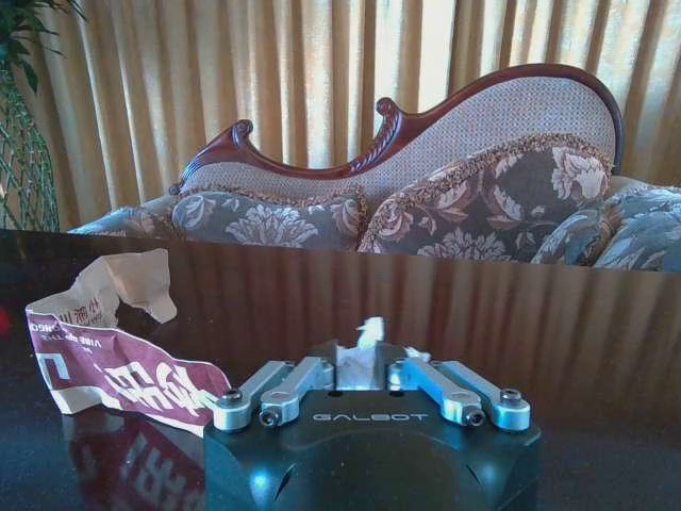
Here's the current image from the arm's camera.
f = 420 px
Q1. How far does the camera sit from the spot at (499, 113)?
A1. Close to 139.5 cm.

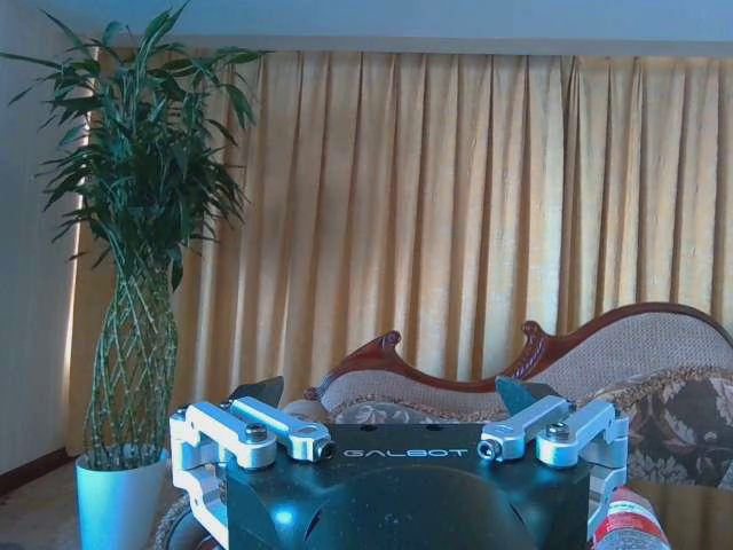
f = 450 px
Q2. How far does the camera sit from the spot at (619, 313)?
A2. Close to 179.3 cm.

